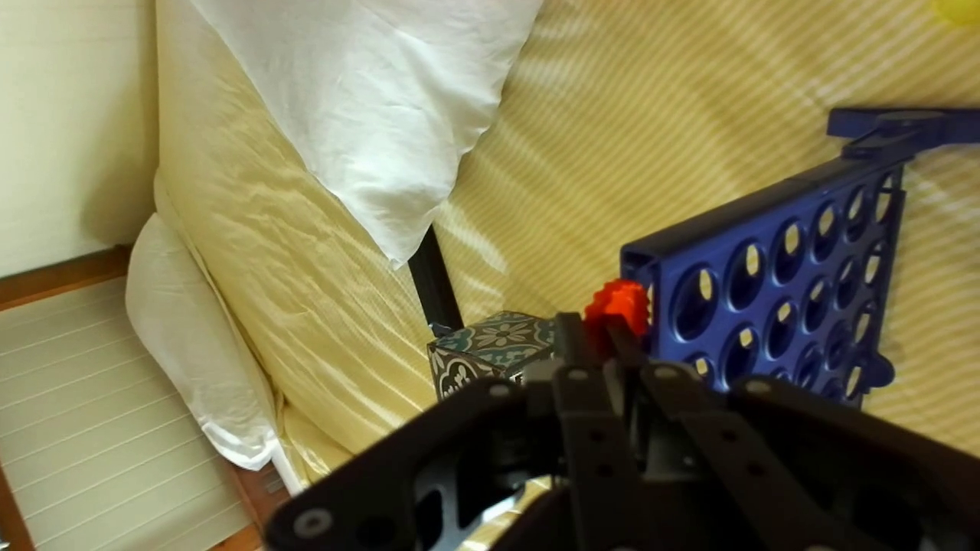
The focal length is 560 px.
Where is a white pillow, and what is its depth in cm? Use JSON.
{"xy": [192, 341], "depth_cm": 136.3}
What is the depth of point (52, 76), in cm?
111.7
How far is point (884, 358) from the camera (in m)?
0.317
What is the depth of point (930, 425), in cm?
34.0
